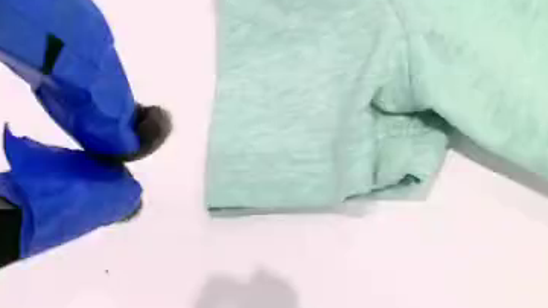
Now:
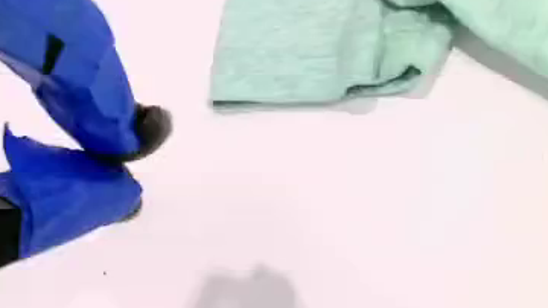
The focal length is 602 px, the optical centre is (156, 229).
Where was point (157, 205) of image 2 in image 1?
[157, 210]
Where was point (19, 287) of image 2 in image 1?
[20, 286]
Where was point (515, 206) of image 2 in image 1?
[514, 209]
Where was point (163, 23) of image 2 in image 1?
[165, 25]
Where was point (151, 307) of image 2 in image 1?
[152, 307]
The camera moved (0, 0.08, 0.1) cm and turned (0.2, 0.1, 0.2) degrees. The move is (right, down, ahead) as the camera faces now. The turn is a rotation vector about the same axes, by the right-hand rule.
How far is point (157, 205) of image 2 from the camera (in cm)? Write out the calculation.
Same point in image 1: (157, 210)
Lens distortion: small
With the camera's turn undone = (157, 210) rotated by (-0.2, -0.1, -0.2) degrees = (156, 212)
Disparity in y = 212 - 205 = 7 px, too small to triangulate
Depth ≈ 18.1 cm
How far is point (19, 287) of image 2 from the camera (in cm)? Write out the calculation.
Same point in image 1: (20, 286)
Lens distortion: small
With the camera's turn undone = (20, 286) rotated by (-0.2, -0.1, -0.2) degrees = (19, 289)
Disparity in y = 289 - 287 = 2 px, too small to triangulate
Depth ≈ 21.1 cm
